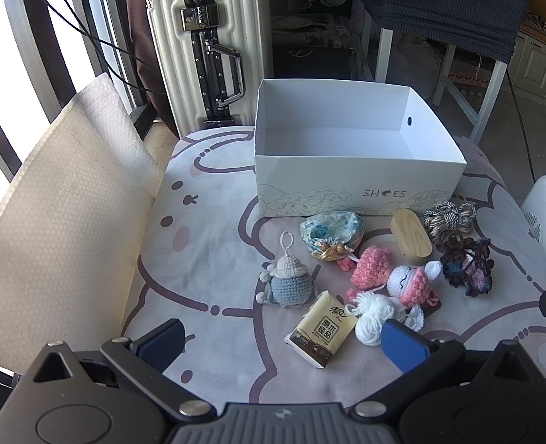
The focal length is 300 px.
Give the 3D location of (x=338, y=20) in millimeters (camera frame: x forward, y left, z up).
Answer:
(948, -243, 794)

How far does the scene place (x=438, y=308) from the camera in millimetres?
339

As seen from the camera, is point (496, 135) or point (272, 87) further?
point (496, 135)

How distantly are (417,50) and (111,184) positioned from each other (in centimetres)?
121.6

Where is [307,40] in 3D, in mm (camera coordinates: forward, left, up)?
(822, -105, 585)

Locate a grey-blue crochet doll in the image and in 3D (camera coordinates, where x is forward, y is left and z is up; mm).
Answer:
[287, 281], at (334, -17, -67)

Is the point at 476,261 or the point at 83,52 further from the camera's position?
the point at 83,52

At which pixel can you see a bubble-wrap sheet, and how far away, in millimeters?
[56,217], 304 millimeters

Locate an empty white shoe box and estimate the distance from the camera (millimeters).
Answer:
[357, 197], 414 millimeters

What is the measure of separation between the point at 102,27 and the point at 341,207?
0.620 meters

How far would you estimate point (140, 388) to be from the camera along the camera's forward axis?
62 millimetres

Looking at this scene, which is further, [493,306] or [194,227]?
[194,227]

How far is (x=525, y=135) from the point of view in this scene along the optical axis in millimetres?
572

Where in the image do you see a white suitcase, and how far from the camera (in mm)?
(208, 49), 505 mm

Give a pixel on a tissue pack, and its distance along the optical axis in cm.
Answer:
[321,330], 30.3 cm

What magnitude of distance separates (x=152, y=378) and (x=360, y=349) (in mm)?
301

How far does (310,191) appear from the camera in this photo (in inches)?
16.07

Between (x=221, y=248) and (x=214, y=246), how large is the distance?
1.1 centimetres

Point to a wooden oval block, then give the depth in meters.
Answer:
[411,241], 0.386 meters

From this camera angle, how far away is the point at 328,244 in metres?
0.363

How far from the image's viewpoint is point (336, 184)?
39.6cm

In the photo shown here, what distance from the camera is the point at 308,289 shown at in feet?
1.115

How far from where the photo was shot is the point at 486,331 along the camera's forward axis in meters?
0.308
